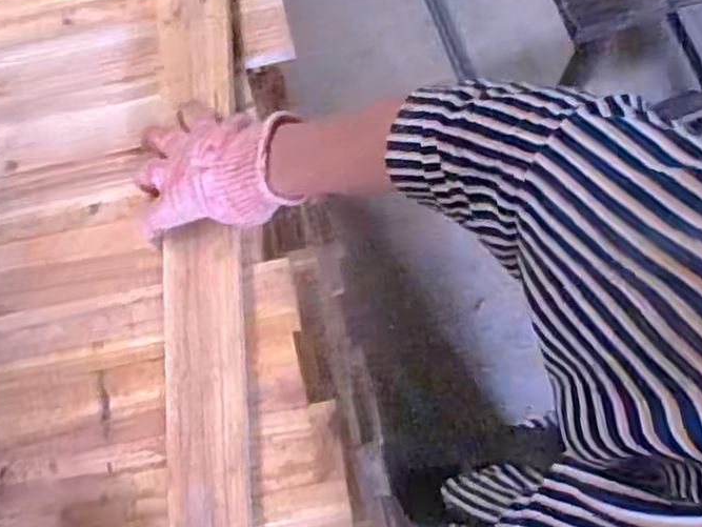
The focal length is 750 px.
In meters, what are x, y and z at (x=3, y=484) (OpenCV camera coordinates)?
(-0.277, 0.176, 0.602)

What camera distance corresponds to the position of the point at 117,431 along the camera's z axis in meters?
0.606

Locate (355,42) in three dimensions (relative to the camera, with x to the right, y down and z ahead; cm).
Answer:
(0.9, -43.9, 147.8)

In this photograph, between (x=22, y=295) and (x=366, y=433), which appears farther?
(x=366, y=433)

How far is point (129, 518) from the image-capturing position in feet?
1.942

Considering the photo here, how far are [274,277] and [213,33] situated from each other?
0.731 ft

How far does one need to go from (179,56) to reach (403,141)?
0.328 m

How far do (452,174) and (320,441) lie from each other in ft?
0.955

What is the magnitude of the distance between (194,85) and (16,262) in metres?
0.212

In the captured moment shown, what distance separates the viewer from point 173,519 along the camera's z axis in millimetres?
575

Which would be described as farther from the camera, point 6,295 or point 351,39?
point 351,39

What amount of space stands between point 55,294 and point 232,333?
160mm

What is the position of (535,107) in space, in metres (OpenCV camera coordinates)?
(0.085, -0.072, 0.343)

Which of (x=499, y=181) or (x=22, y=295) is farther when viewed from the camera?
(x=22, y=295)

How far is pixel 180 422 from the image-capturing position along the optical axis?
1.904 feet

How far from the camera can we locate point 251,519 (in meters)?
0.572

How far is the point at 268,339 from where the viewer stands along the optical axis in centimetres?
61.3

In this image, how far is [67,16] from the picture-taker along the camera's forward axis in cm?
68.5

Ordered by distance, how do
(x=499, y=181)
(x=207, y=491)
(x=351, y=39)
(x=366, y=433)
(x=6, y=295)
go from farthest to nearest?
(x=351, y=39) > (x=366, y=433) > (x=6, y=295) > (x=207, y=491) > (x=499, y=181)

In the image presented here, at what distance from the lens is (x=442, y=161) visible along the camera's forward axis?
1.245ft

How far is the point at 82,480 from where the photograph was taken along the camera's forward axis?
0.600 metres

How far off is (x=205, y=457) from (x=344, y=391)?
33.0cm

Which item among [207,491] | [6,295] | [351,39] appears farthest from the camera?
[351,39]
